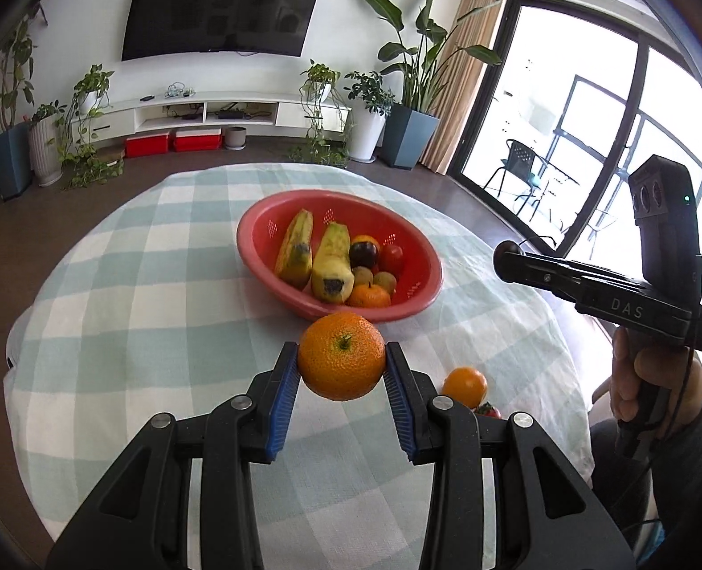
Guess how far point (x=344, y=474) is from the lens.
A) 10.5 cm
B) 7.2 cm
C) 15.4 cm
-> C)
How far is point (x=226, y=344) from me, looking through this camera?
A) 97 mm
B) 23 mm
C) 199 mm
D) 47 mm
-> C)
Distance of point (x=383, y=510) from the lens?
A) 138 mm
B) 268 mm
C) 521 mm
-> A)
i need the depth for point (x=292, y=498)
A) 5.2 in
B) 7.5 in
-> A)
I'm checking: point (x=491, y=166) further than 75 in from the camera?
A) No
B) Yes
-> B)
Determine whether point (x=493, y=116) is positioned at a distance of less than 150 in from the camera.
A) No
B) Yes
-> B)
